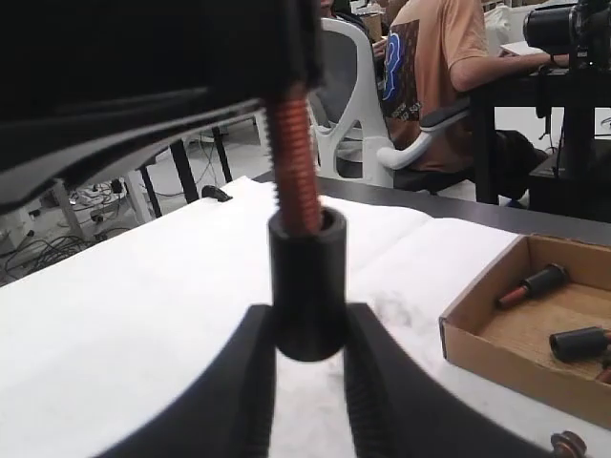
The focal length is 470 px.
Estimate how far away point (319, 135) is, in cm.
162.9
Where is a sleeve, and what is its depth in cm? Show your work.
Location: (463, 28)
Opposite edges: (442, 35), (484, 30)
Apparent span = √((484 − 442)² + (35 − 30)²) = 42 px
True span ≈ 11.5 cm
Depth = focal length × true span / apparent span = 470 × 11.5 / 42 = 128.7 cm
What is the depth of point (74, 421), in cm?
38.6
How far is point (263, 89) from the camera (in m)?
0.09
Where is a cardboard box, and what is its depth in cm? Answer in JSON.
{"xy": [560, 384], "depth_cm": 30.4}
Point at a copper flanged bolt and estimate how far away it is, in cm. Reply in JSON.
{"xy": [560, 443], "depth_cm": 27.7}
